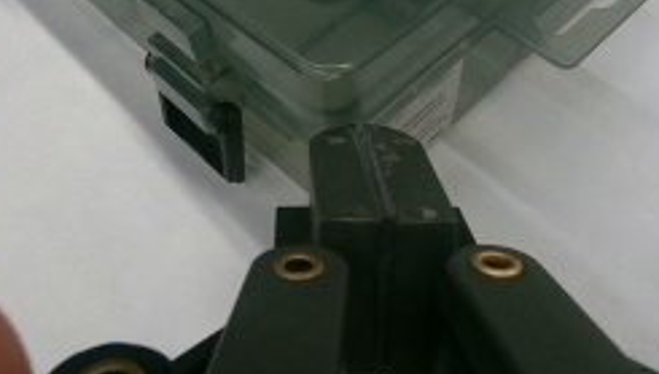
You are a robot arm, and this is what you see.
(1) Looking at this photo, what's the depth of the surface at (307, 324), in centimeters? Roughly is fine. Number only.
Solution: 6
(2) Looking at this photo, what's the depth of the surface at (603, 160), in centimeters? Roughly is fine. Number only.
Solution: 14
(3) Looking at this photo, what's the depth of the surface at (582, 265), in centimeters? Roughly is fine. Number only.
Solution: 13
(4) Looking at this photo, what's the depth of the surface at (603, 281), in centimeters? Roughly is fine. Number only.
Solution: 12
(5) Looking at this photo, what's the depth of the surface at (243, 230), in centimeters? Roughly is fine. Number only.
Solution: 14
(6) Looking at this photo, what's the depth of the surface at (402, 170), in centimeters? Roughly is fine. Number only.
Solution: 9
